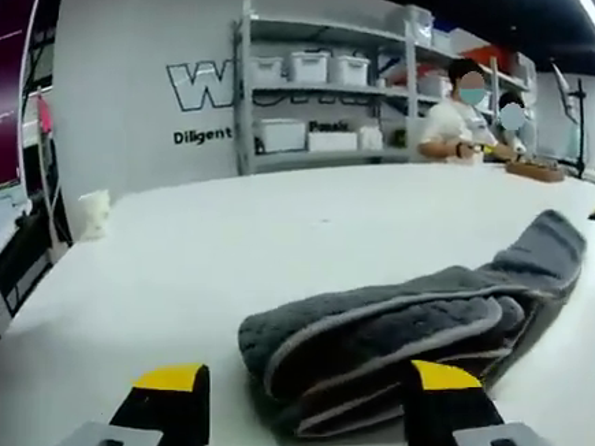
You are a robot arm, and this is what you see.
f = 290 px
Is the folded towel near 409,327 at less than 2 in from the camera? no
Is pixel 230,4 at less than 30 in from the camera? no
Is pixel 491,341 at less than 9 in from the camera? yes
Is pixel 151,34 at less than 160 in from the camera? yes
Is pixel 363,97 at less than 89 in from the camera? no
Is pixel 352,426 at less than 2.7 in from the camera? no
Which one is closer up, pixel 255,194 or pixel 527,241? pixel 527,241
